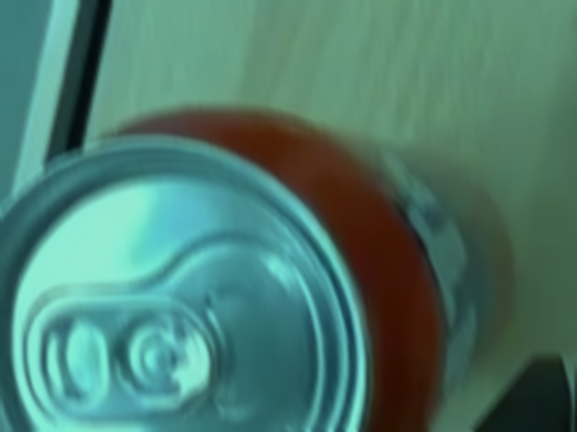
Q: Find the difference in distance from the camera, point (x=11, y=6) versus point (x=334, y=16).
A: approx. 106.1 cm
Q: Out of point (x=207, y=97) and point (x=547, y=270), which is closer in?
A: point (x=547, y=270)
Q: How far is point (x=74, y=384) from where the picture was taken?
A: approx. 12.0 cm
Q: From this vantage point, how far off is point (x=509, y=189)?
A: approx. 20.8 cm
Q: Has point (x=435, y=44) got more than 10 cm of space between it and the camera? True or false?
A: true
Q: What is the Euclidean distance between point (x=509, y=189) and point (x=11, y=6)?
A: approx. 119.1 cm
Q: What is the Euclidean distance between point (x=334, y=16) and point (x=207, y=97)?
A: approx. 4.1 cm
